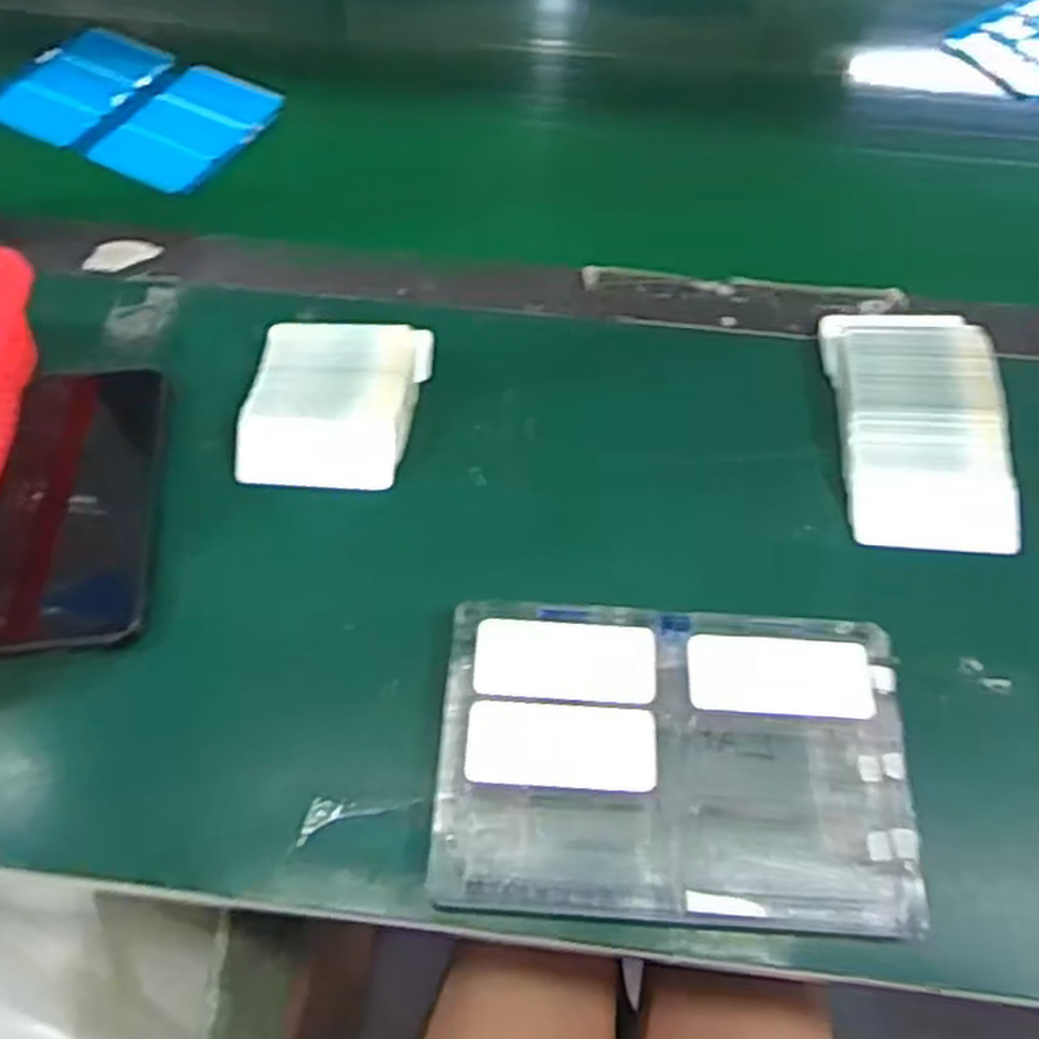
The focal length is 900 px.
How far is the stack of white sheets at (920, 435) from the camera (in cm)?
49.8
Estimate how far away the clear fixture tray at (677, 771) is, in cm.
40.7
